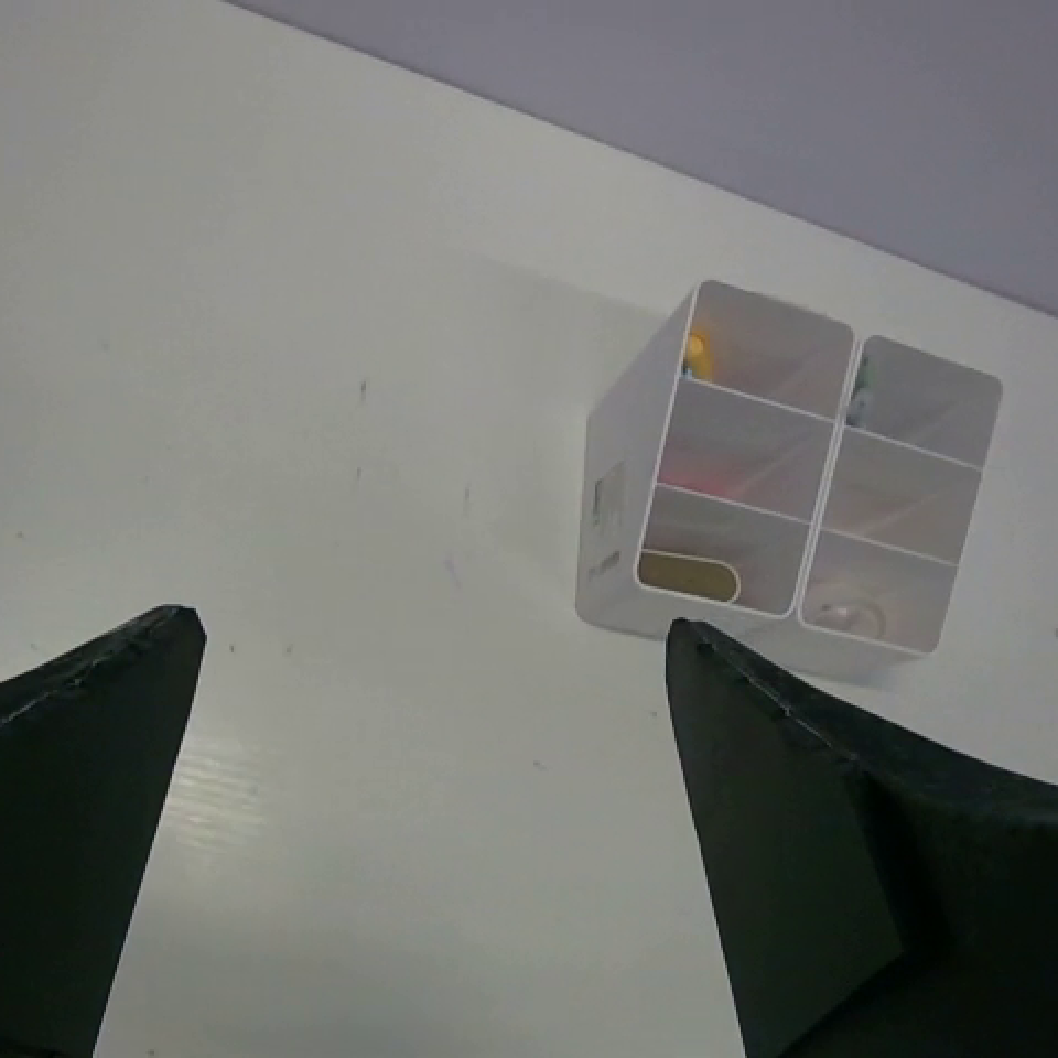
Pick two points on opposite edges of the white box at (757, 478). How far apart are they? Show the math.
Actual span ≈ 21.7 cm
Opposite edges: (587, 436), (966, 531)
Span in the image = √((966 − 587)² + (531 − 436)²) = 391 px
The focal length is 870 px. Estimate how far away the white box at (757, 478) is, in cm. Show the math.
Depth = focal length × actual span ÷ span in the image = 870 × 21.7 ÷ 391 = 48.3 cm
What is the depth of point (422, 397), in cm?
51.0
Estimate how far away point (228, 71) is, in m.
0.554
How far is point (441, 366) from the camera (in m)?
0.522
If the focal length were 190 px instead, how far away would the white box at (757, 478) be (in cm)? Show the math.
Depth = focal length × actual span ÷ span in the image = 190 × 21.7 ÷ 391 = 10.5 cm
